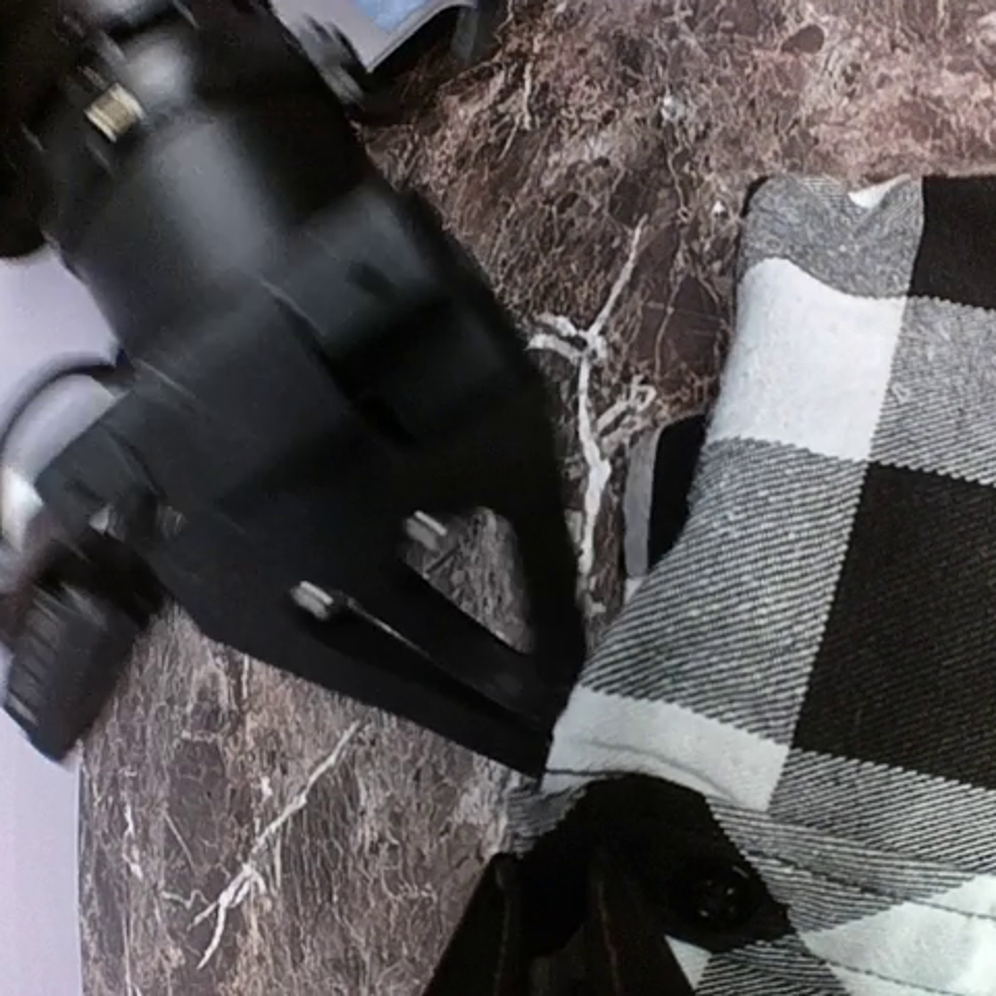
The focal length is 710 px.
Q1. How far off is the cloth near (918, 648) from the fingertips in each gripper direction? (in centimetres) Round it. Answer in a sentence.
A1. Relative to the jaws and in their own frame, the cloth is 5 centimeters to the right, 4 centimeters up and 0 centimeters forward.

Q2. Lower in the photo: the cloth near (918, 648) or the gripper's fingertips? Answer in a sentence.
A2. The gripper's fingertips are lower in the photo.

